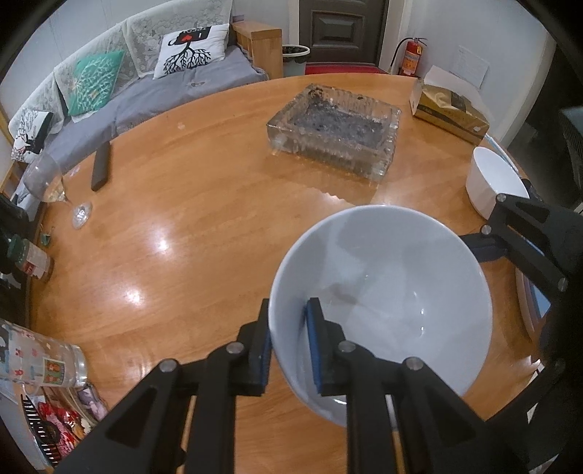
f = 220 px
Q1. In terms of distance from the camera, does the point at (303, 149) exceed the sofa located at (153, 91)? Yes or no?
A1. no

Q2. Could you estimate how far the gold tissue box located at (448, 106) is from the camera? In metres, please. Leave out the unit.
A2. 0.264

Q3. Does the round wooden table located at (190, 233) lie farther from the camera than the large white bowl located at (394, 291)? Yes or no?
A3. yes

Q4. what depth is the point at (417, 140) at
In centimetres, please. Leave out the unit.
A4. 29.1

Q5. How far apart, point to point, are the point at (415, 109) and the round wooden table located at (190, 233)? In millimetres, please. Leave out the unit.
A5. 422

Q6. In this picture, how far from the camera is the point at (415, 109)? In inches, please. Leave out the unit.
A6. 12.1

